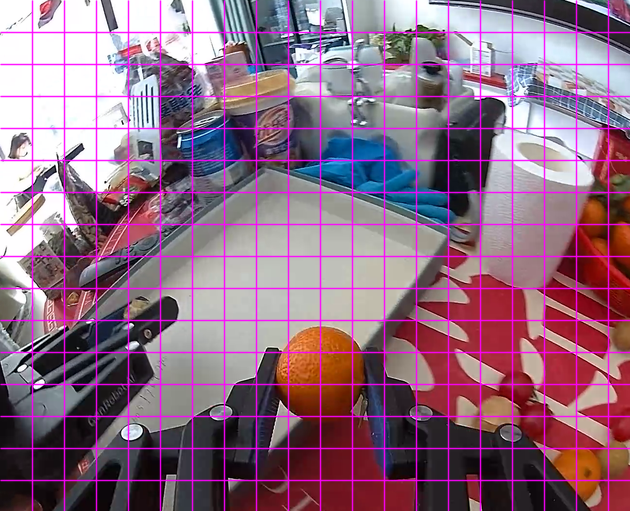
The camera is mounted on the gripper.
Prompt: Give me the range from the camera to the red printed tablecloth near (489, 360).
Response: About 6.4 in.

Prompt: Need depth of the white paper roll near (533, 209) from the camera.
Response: About 6.0 in.

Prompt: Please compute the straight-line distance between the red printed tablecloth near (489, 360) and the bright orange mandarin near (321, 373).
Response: About 5.2 in.

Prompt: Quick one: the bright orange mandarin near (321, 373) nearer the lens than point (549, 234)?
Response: Yes.

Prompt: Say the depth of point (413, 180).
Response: About 9.7 in.

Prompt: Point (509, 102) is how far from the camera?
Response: About 42.0 in.

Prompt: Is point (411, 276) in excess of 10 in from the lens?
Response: No.

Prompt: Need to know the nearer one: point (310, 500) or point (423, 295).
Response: Point (310, 500).

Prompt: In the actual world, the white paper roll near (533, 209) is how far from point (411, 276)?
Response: About 4.1 in.

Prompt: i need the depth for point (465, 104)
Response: About 10.0 in.

